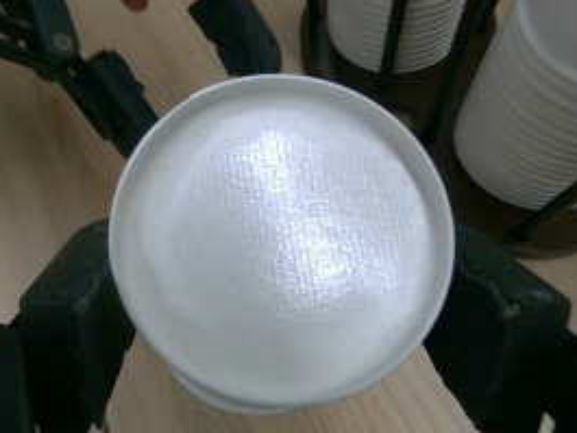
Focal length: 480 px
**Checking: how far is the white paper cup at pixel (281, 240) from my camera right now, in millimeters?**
78 millimeters

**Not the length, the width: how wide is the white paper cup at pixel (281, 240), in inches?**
2.2 inches

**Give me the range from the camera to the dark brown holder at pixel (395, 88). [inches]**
10.1 inches

